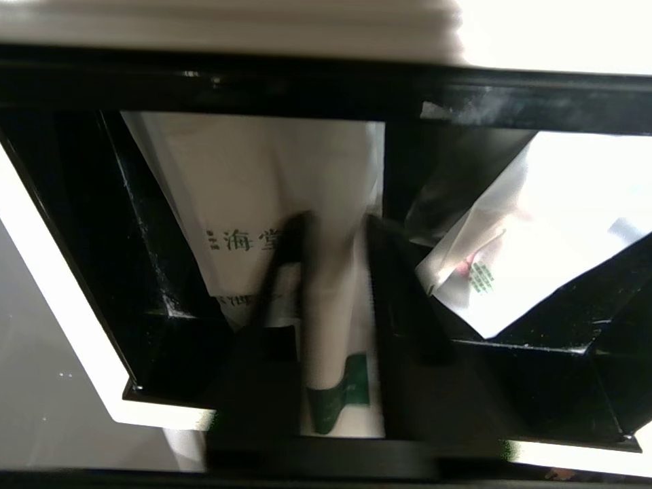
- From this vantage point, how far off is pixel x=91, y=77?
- 6.8cm.
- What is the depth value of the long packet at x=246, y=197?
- 12.5cm.
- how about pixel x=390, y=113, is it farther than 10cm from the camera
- Nope.
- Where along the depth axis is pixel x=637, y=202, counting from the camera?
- 13.6cm.
